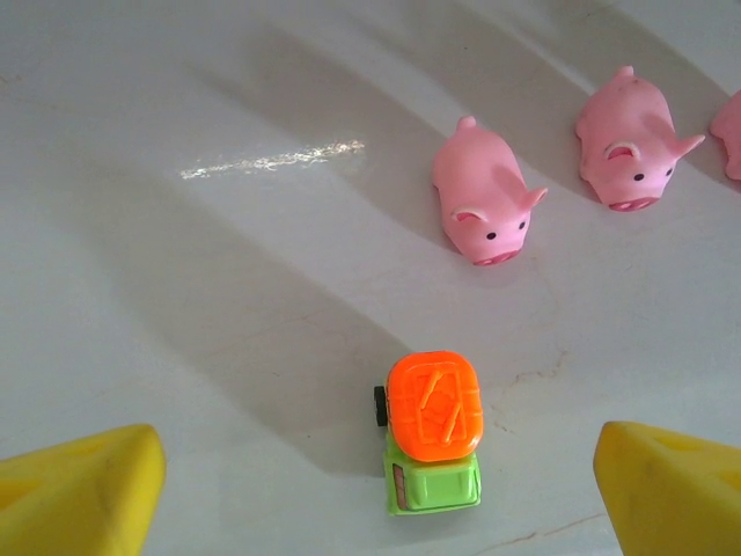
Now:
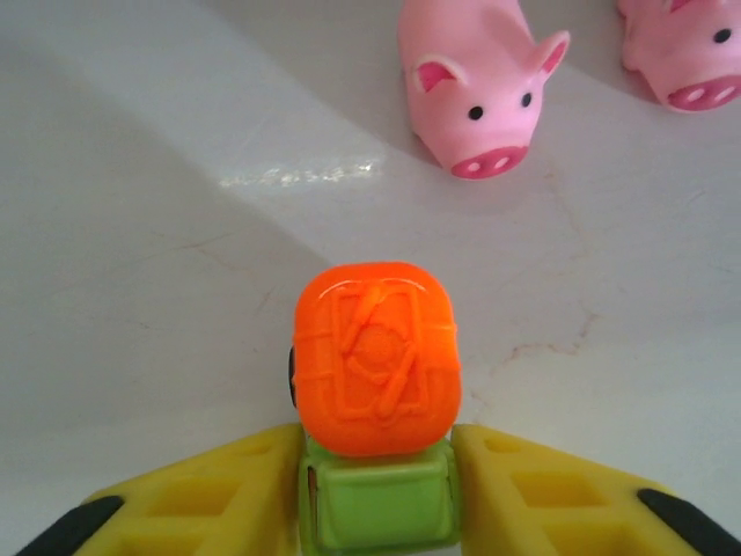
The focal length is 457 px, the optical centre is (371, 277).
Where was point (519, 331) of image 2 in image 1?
[518, 365]
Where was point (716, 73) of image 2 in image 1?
[637, 196]
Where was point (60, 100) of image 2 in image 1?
[188, 211]
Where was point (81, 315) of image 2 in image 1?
[231, 370]
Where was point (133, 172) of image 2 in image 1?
[251, 265]
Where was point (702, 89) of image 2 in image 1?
[629, 203]
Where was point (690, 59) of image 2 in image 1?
[621, 187]
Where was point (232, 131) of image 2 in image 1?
[317, 233]
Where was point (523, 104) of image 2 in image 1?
[520, 228]
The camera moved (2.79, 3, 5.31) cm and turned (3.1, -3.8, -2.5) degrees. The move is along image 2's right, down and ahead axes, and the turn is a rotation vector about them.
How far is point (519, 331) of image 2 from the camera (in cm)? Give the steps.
In image 1: (518, 365)
Lens distortion: small
Without the rotation = (518, 365) rotated by (-3.1, 3.8, 2.5) degrees = (550, 401)
Parallax in y = 401 - 331 = 70 px
Pixels from centre = 401 - 277 = 124 px
Depth = (focal length × move down - pixels from centre × move ahead) / parallax = (457 × 3 - 124 × 5.31) / 70 = (1371 - 658.44) / 70 = 712.56 / 70 = 10.2 cm
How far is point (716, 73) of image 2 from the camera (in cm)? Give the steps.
In image 1: (637, 196)
Lens distortion: small
Without the rotation = (637, 196) rotated by (-3.1, 3.8, 2.5) degrees = (680, 231)
Parallax in y = 231 - 73 = 158 px
Pixels from centre = 231 - 277 = -46 px
Depth = (focal length × move down - pixels from centre × move ahead) / parallax = (457 × 3 - (-46) × 5.31) / 158 = (1371 - (-244.26)) / 158 = 1615.26 / 158 = 10.2 cm
